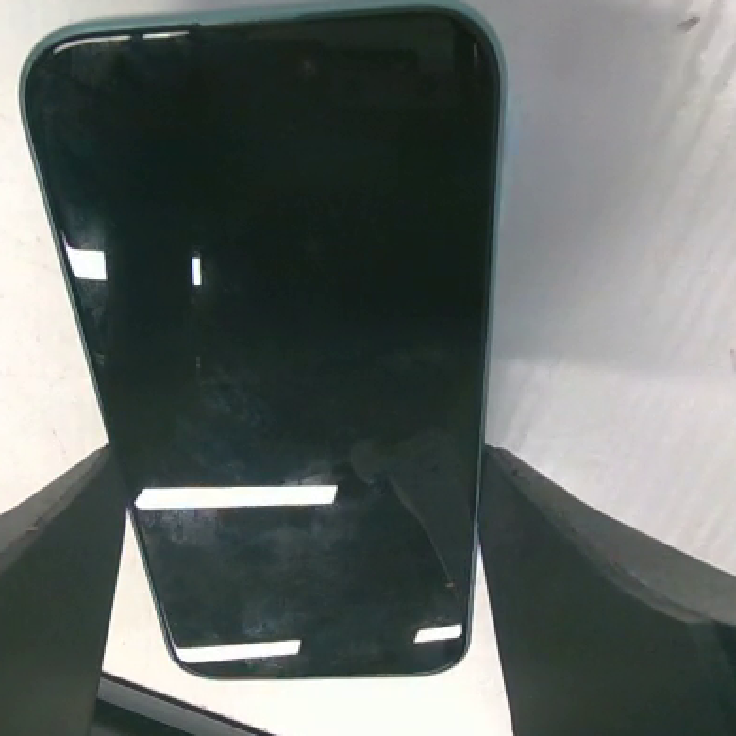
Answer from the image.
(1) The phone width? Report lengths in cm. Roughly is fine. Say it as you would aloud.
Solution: Seven centimetres.
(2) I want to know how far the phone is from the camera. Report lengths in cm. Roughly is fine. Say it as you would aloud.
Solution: Twelve centimetres.
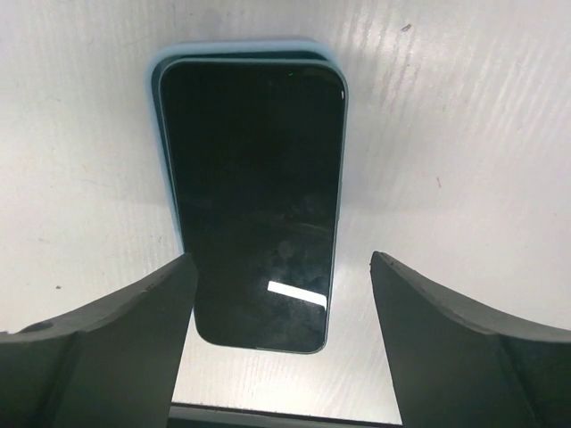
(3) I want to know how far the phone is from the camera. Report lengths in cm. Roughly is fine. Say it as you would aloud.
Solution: Fourteen centimetres.
